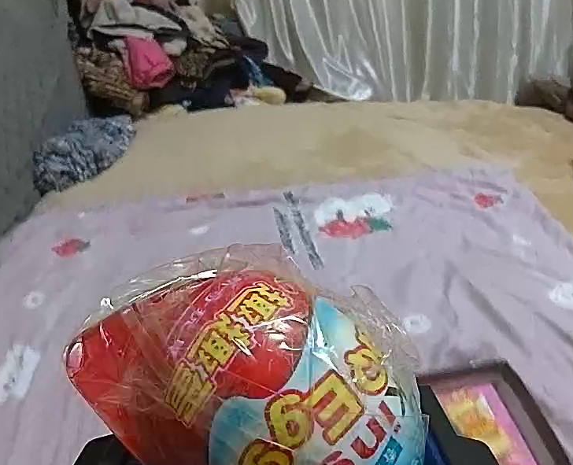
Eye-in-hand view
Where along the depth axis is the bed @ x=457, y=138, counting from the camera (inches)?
47.6 in
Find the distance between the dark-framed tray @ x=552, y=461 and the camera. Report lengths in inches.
14.2 in
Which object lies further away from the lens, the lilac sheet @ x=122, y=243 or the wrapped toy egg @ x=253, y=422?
the lilac sheet
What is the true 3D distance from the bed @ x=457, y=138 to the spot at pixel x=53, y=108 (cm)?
112.7 cm
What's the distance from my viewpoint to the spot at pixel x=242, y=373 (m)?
0.074 m
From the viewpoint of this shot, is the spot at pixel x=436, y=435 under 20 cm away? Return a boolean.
true
